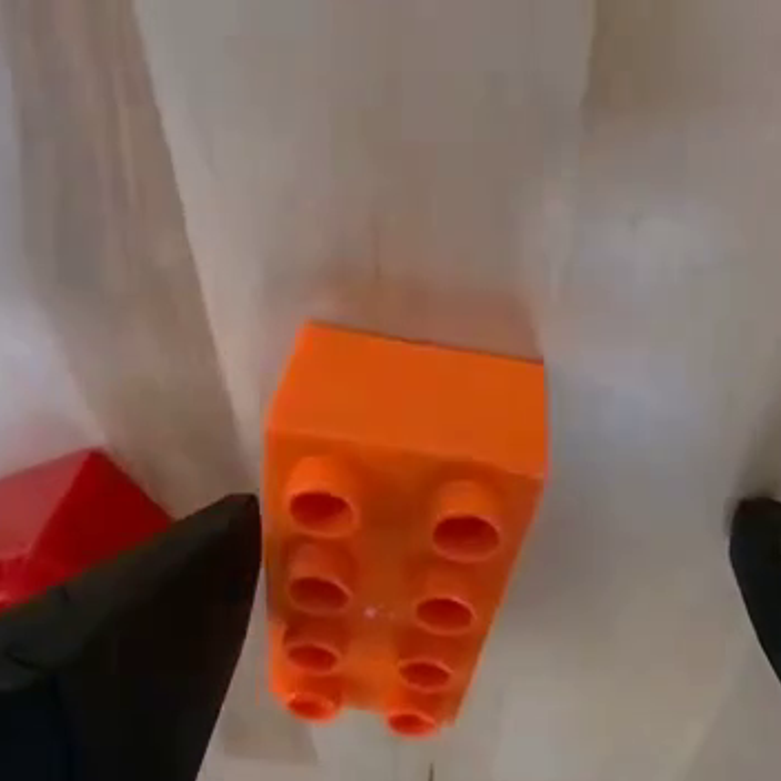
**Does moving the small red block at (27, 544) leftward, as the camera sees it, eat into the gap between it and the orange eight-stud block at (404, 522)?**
no

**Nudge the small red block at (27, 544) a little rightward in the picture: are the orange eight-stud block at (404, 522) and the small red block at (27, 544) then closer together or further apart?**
closer together

